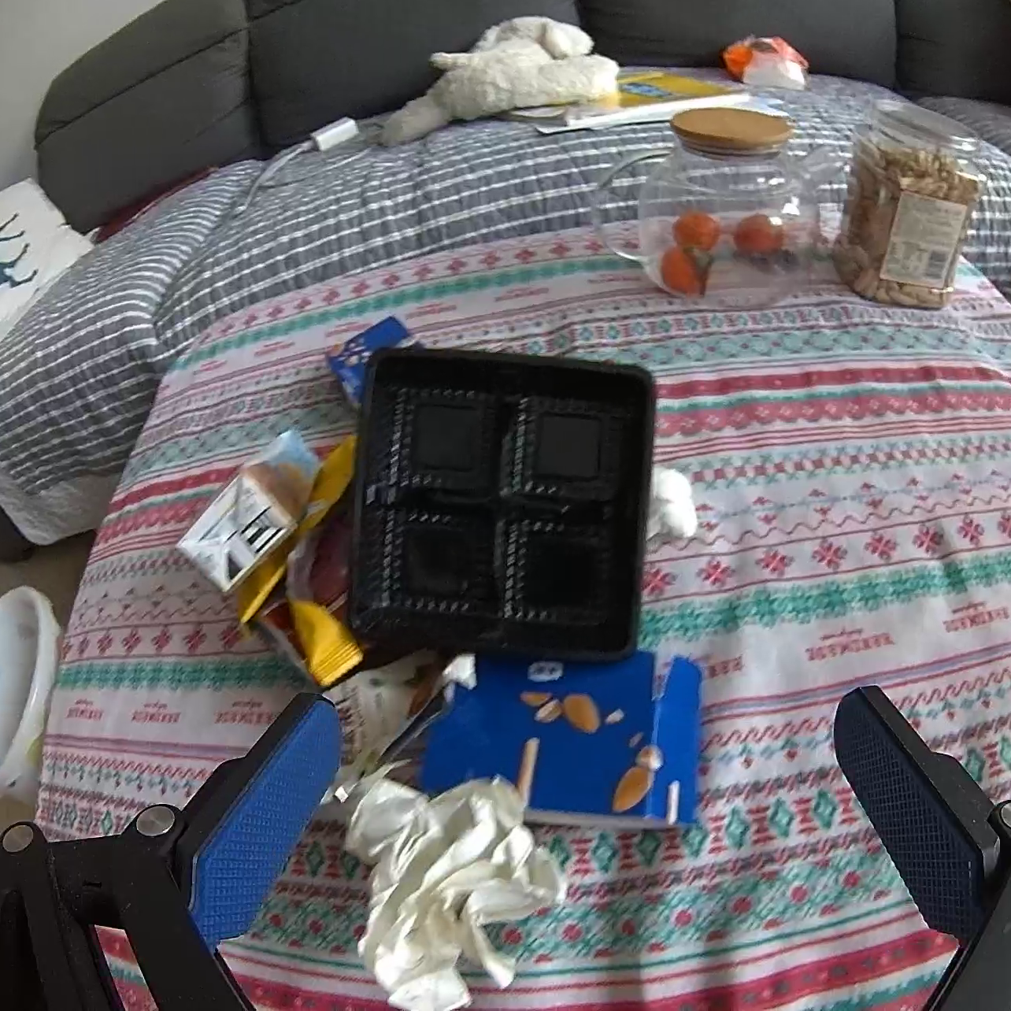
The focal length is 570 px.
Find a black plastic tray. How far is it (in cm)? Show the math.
Position in the image: (505, 506)
Edges: (486, 653), (511, 353)
Apparent span = sqrt((511 - 486)^2 + (653 - 353)^2) = 301 px
True span: about 11.5 cm
Distance = focal length * true span / apparent span = 570 * 11.5 / 301 = 21.8 cm
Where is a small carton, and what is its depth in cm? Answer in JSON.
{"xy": [245, 524], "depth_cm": 20.7}
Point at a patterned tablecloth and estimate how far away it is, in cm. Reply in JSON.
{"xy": [905, 538], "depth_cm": 26.3}
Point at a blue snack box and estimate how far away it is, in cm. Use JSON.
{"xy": [582, 743], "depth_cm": 20.1}
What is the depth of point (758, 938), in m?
0.162
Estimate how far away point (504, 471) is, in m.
0.223
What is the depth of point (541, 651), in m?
0.216
